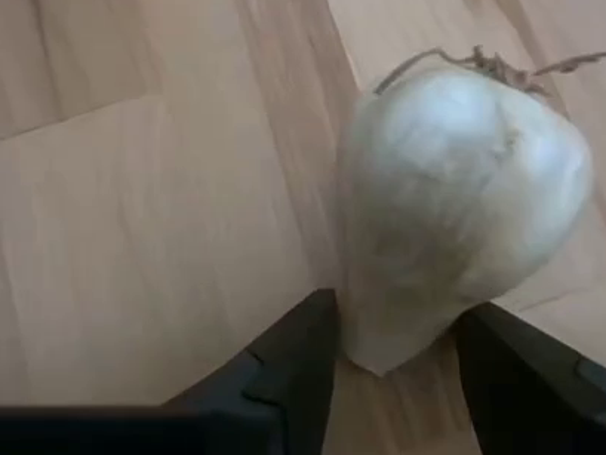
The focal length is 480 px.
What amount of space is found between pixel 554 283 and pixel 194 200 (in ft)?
0.284

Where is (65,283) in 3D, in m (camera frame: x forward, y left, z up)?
(0.120, 0.055, -0.013)

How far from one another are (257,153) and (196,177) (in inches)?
0.62

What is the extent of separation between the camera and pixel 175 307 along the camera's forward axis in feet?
0.378

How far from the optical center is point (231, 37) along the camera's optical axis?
0.125 m

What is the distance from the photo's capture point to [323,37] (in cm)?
12.2

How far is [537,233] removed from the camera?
79 mm

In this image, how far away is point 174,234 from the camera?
0.388ft

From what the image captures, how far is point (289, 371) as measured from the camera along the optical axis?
6.8 cm

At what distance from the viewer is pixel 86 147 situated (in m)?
0.125

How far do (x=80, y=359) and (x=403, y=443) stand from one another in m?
0.075

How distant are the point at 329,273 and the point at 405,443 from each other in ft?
0.134

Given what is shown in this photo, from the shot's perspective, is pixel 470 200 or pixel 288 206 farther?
pixel 288 206

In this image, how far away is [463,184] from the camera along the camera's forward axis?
0.254 feet

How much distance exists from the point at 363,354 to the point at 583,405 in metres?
0.051

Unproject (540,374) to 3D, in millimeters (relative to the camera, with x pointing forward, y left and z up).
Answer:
(66, -34, -21)

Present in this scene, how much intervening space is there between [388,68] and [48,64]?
8.7cm

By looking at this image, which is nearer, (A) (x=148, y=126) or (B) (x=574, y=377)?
(B) (x=574, y=377)

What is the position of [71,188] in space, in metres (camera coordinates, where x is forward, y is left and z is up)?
(0.124, 0.056, 0.009)

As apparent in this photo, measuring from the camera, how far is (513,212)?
7.8cm

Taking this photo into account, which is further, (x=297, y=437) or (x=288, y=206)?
(x=288, y=206)
